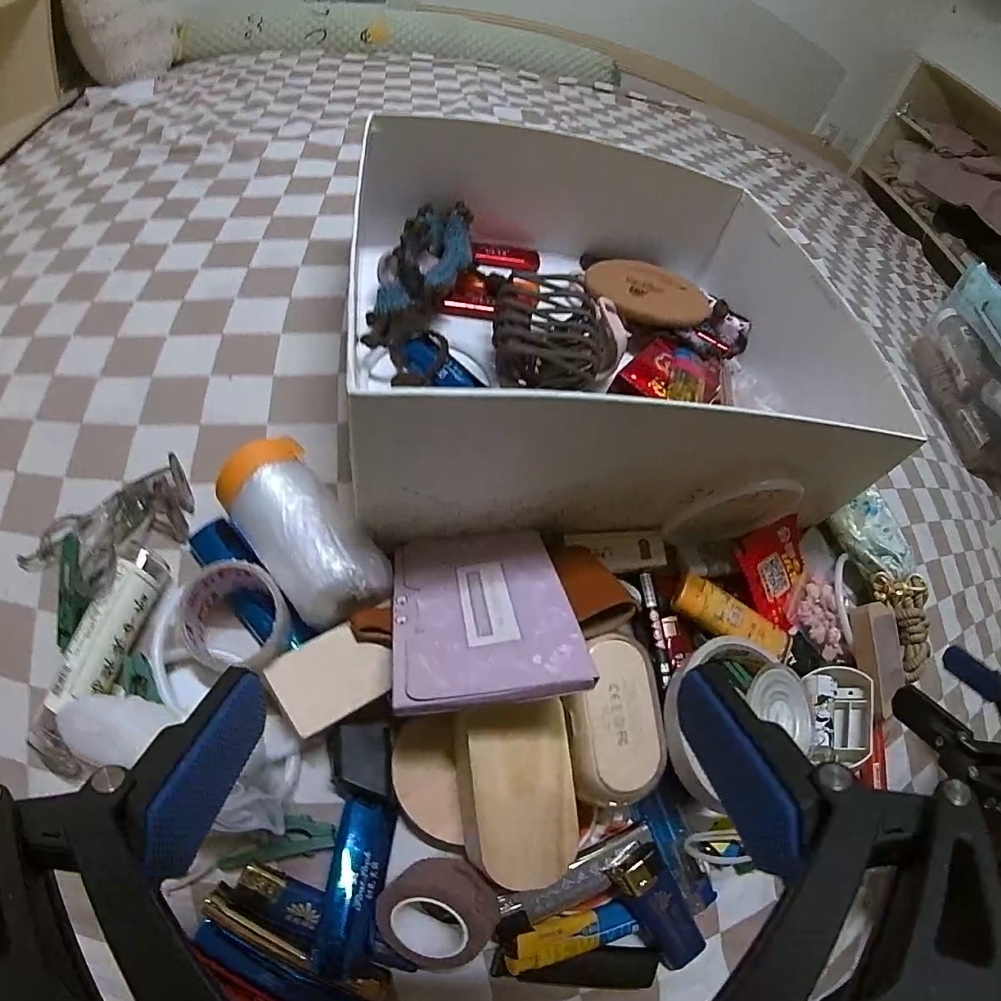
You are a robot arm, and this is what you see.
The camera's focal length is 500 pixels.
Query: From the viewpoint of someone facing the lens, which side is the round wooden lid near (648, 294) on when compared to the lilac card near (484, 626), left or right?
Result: left
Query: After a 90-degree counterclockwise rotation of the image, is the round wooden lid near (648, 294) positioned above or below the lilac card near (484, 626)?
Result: above
